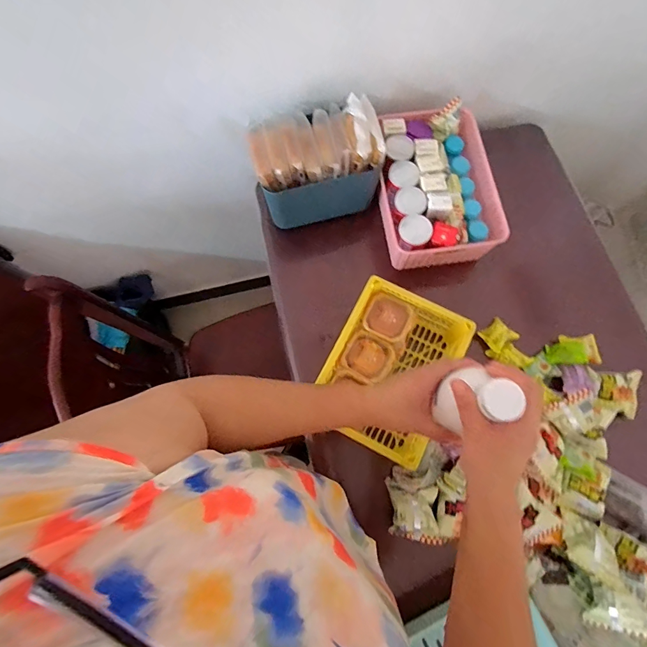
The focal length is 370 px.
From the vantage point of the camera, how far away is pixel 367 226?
902 mm

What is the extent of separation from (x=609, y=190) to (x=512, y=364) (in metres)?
1.00

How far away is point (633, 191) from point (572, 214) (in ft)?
1.86

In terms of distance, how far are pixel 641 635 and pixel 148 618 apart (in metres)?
0.78

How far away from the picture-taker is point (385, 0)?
2.749 feet

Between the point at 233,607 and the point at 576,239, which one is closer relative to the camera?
the point at 233,607

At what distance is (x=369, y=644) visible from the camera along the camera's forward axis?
280mm

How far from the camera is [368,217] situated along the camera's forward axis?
89.3 centimetres

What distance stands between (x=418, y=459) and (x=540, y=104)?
4.377ft

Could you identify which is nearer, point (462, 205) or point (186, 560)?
point (186, 560)

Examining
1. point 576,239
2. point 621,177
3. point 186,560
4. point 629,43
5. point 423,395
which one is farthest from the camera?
point 621,177

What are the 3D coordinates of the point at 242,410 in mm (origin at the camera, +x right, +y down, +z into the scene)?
(-96, 104, 439)

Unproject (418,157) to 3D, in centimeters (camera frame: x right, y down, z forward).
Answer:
(20.1, -35.1, 78.0)

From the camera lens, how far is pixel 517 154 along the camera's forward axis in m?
0.97

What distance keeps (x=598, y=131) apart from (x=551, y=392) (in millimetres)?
1076

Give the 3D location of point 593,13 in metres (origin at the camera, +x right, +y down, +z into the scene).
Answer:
(0.784, -0.901, 1.066)

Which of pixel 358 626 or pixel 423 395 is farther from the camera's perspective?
pixel 423 395

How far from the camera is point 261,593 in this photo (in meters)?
0.26

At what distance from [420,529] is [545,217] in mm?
831

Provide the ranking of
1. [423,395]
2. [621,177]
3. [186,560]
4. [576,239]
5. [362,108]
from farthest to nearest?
[621,177] > [576,239] > [362,108] > [423,395] > [186,560]

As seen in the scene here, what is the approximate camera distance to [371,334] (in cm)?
71.5

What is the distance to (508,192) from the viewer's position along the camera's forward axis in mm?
1012

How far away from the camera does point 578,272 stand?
36.21 inches
